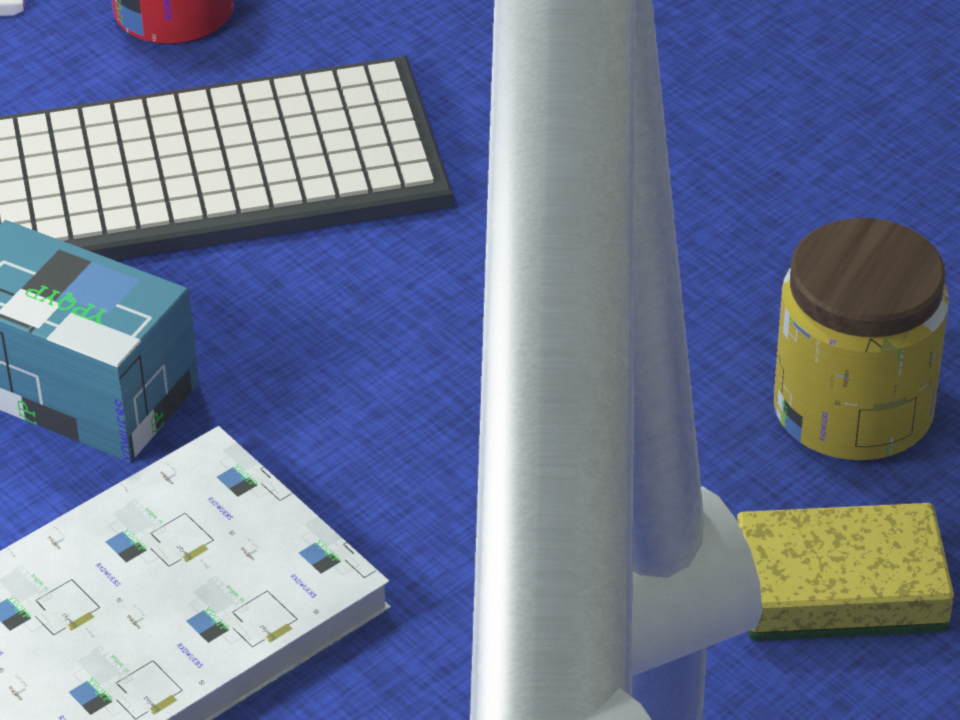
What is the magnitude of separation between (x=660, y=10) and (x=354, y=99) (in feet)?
0.700

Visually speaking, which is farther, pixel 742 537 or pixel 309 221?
pixel 309 221

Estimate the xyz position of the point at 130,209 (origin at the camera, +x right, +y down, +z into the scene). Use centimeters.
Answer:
(-19.7, -8.5, 168.7)

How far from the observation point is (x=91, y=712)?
1.420 m

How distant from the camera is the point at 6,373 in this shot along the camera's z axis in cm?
157.0

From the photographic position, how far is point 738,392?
5.246 ft

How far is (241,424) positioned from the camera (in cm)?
158.6

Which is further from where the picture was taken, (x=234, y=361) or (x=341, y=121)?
(x=341, y=121)

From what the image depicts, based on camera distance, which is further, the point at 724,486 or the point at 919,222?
the point at 919,222

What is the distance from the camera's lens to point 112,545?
1.497 metres

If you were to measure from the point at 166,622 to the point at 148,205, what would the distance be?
0.316m

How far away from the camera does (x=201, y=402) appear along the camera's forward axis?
1599mm

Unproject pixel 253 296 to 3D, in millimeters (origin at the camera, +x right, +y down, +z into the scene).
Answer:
(-126, -35, 1658)

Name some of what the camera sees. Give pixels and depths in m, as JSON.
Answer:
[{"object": "sponge", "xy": [849, 571], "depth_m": 1.468}, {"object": "box", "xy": [90, 343], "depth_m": 1.529}]

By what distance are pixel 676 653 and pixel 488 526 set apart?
0.316m

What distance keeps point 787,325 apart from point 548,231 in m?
0.554

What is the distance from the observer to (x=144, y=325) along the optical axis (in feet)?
5.047

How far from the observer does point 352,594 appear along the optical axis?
1472 millimetres
